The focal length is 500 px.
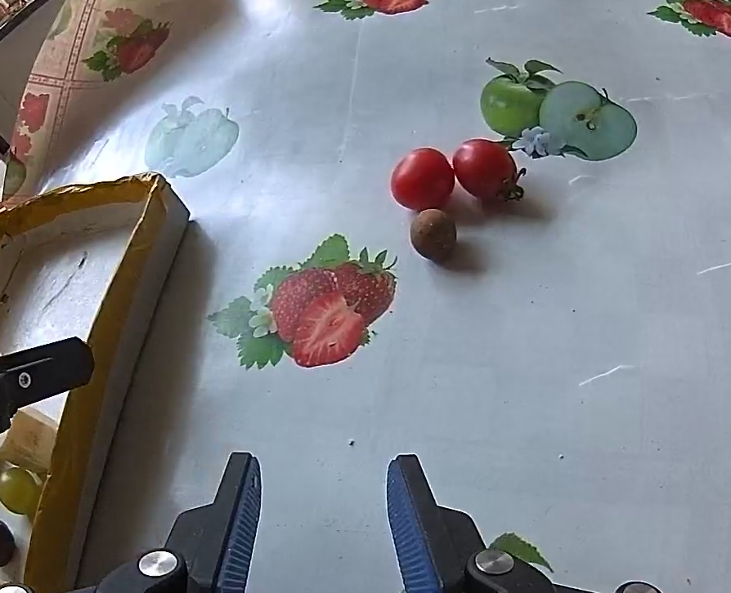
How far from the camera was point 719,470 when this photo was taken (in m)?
0.140

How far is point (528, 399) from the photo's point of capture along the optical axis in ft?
0.597

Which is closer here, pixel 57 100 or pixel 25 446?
pixel 25 446

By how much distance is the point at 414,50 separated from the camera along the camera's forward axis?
308 millimetres

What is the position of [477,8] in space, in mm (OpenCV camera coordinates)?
(84, -209, 316)

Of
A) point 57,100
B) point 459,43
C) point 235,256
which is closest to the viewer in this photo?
point 235,256

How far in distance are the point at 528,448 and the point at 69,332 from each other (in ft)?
0.882

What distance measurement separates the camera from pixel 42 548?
161 mm

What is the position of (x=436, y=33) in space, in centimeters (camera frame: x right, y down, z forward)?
(5.2, -18.2, 31.1)

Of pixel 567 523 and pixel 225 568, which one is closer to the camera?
pixel 225 568

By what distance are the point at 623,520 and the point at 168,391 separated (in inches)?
8.24

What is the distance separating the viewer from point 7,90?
0.990 metres

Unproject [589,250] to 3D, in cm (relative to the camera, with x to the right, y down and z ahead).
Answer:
(10.2, -2.2, 21.3)

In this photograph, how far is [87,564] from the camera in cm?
18.5

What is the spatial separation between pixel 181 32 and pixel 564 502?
472 millimetres

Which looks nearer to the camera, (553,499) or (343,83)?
(553,499)

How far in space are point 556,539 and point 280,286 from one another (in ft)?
0.566

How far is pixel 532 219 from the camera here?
0.231m

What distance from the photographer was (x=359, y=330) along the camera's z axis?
8.78 inches

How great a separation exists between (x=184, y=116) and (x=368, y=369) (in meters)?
0.264

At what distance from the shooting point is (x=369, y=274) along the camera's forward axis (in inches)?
9.45

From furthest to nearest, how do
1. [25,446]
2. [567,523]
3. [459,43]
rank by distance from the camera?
[459,43], [25,446], [567,523]

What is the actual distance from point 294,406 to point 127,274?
0.370ft
